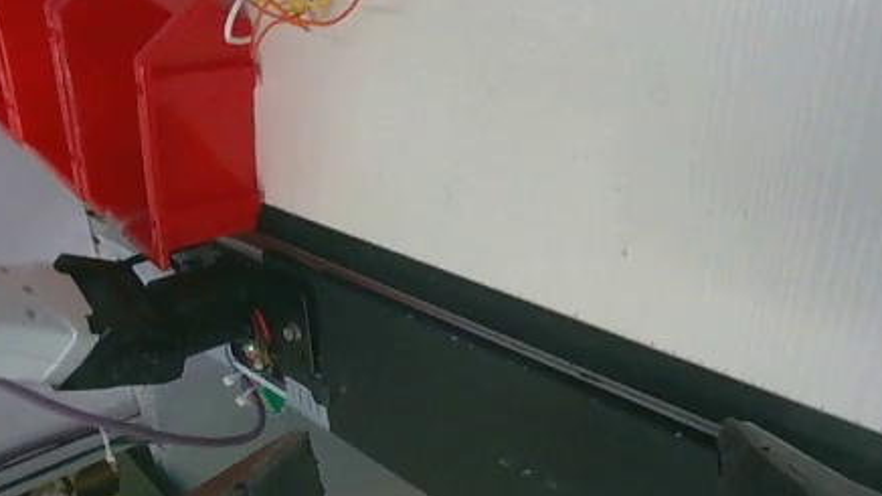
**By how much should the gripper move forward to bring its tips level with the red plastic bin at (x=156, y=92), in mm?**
About 325 millimeters, forward only.

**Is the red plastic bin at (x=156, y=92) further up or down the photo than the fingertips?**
In the photo, the red plastic bin at (x=156, y=92) appears further up.

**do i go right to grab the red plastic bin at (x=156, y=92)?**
No.

